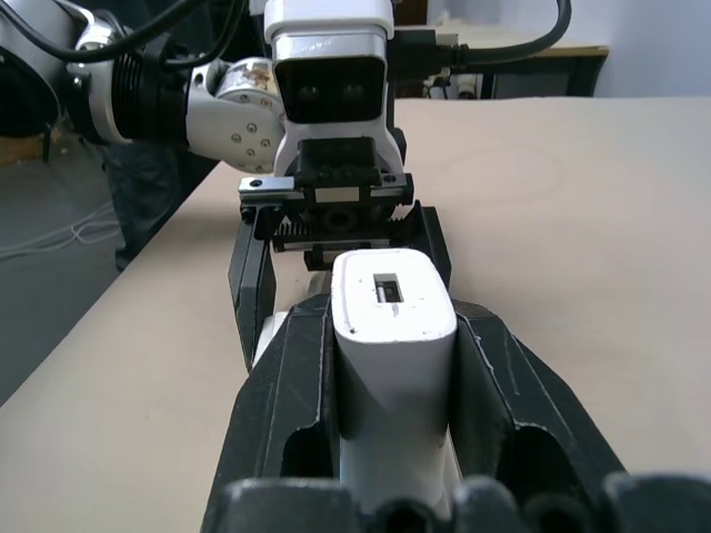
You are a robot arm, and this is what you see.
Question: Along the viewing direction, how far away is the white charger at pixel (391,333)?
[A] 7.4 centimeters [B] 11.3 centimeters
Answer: A

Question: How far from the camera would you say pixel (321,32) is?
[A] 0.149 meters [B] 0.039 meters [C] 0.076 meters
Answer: A

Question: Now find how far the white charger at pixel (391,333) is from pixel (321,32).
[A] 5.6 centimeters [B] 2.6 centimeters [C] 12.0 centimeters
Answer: C

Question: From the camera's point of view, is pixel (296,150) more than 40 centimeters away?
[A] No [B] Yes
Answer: A

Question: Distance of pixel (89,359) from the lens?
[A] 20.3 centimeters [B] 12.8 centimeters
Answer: A

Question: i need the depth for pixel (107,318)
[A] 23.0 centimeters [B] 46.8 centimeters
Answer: A

